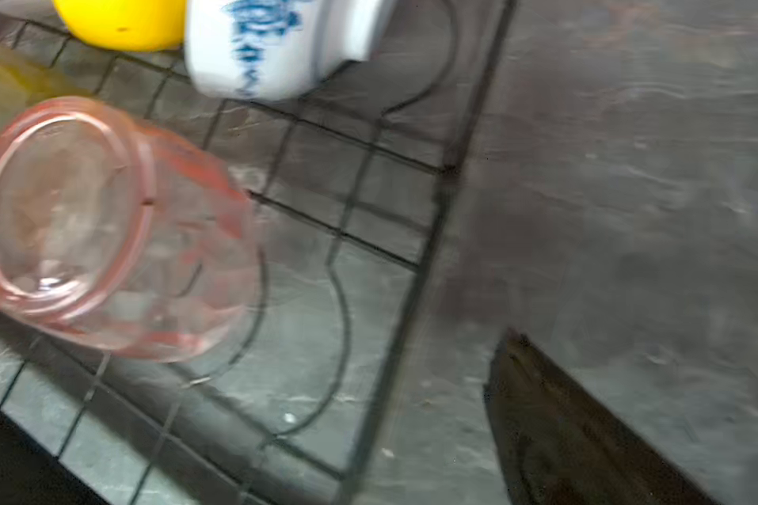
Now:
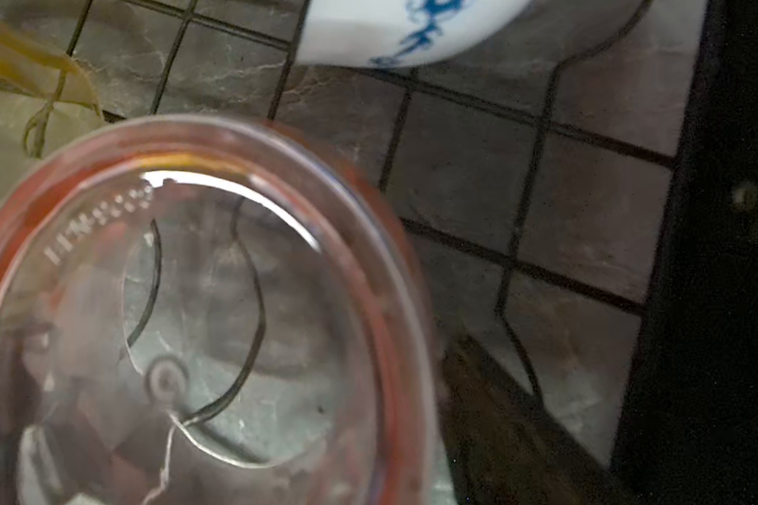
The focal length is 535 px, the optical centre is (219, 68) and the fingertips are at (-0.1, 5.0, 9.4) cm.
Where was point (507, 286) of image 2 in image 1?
[336, 248]
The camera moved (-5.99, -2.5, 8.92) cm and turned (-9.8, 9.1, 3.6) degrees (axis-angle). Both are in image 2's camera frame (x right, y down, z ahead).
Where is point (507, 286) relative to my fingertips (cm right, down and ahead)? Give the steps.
In image 1: (336, 248)
Lens distortion: small
With the camera's turn undone = (336, 248) rotated by (9.8, -9.1, -3.6) degrees = (254, 143)
Parallax in x = 254 - 507 = -253 px
Pixels from centre = 254 - 219 = 35 px
Depth = (focal length * move right - pixels from centre * move ahead) / parallax = (535 * (-5.99) - 35 * 8.92) / (-253) = (-3204.65 - 312.2) / (-253) = -3516.85 / (-253) = 13.9 cm
Right of the camera: about 7.5 cm
Down from the camera: about 5.3 cm
Offset = (right, down, depth) - fingertips = (7.5, 5.3, 13.9) - (-0.1, 5.0, 9.4) = (7.6, 0.3, 4.5) cm
Between the fingers? no
